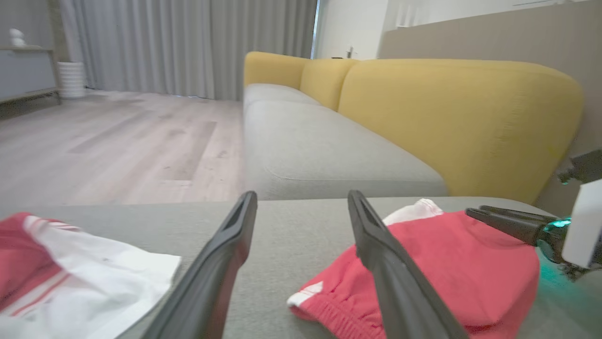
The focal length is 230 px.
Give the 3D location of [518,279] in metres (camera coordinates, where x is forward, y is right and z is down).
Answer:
(0.206, 0.203, 0.094)

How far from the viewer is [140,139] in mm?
1519

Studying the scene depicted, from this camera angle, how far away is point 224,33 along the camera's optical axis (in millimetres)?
2966

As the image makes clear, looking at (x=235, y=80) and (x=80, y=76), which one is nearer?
(x=80, y=76)

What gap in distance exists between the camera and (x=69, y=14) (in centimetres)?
242.0

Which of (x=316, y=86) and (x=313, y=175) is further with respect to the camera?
(x=316, y=86)

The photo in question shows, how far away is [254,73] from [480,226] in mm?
2657

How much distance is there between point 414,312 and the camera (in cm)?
6.2

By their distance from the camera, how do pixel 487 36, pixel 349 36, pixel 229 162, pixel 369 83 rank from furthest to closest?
pixel 349 36 > pixel 229 162 > pixel 369 83 > pixel 487 36

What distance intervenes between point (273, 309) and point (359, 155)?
0.568 m

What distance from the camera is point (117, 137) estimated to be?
150.7 cm

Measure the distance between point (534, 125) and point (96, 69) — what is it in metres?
4.065

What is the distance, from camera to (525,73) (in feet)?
1.846

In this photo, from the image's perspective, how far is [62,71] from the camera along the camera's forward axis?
2.114 metres

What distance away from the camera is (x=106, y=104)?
2.234 m

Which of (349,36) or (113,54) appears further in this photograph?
(113,54)

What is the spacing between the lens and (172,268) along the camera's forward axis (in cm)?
21.3

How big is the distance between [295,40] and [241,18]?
0.751 meters

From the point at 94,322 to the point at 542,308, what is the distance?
1.354 feet

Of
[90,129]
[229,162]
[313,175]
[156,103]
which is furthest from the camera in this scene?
[156,103]

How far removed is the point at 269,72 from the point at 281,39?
3.231 feet

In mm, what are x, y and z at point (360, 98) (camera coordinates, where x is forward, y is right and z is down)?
(1298, 333, -462)

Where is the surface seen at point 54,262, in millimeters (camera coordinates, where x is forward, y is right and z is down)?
(186, -213, 71)
